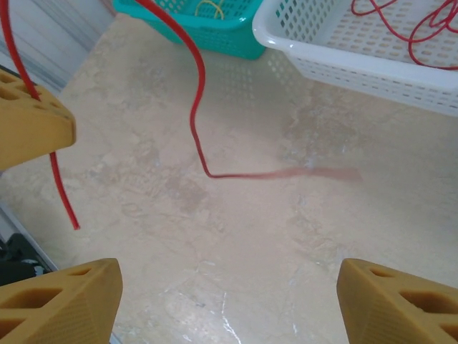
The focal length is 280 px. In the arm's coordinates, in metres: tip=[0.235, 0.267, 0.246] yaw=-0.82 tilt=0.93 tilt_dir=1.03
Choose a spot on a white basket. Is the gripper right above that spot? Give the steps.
White basket: pixel (348, 64)
Going straight down, the gripper lands at: (309, 287)
Offset right in the image ≈ 0.067 m
Offset up in the image ≈ 0.180 m
Image right, in the arm's axes = (cos(yaw), sin(yaw)) = (cos(-0.82), sin(-0.82)) = (0.682, -0.731)
Image up, in the arm's axes = (-sin(yaw), cos(yaw)) = (0.731, 0.682)
Move = offset right * image right + offset up * image up = 0.067 * (0.682, -0.731) + 0.180 * (0.731, 0.682) = (0.177, 0.074) m
Goal = tip + move = (0.235, 0.267) + (0.177, 0.074) = (0.412, 0.341) m
Distance to move = sqrt(0.177^2 + 0.074^2) = 0.192 m
Lined up (within 0.02 m)? 0.192 >= 0.02, so no
